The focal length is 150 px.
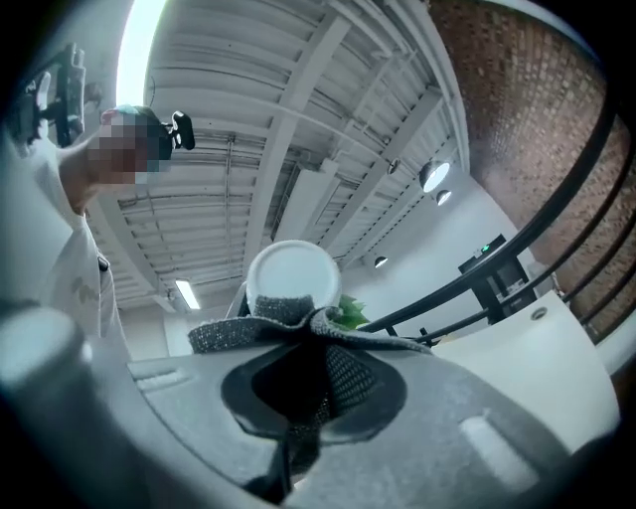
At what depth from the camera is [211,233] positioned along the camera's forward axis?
2.114m

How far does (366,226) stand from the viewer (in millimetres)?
4626

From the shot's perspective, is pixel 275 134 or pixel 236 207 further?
pixel 236 207

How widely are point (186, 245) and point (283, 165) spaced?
2.005 meters

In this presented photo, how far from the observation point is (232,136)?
1.203 meters

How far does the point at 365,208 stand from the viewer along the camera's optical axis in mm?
3706

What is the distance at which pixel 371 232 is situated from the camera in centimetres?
495.8

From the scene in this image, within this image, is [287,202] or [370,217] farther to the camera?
[370,217]

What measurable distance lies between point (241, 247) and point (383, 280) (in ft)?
19.249

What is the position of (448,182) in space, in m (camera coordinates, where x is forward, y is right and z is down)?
(3.838, 4.379, -2.465)

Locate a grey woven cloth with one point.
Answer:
(297, 334)

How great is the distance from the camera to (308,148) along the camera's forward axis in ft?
5.778

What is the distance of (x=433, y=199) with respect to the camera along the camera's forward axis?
4.269 meters

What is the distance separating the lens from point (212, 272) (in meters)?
2.935

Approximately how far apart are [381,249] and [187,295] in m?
6.595

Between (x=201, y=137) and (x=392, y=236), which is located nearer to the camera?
(x=201, y=137)

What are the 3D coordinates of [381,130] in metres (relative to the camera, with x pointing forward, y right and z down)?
(1.900, 0.999, -1.999)

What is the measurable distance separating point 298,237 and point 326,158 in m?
1.483
